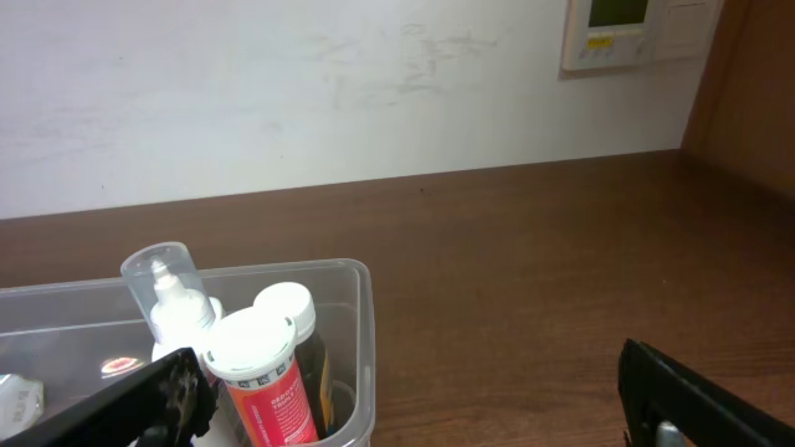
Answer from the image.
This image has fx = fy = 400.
Operator: Check: the container at (59, 342) lies to the left of the end effector?
Robot: yes
Operator: What is the forward (approach-axis) distance from the jaw tips to the container at (59, 342)?
Robot: about 14.1 cm
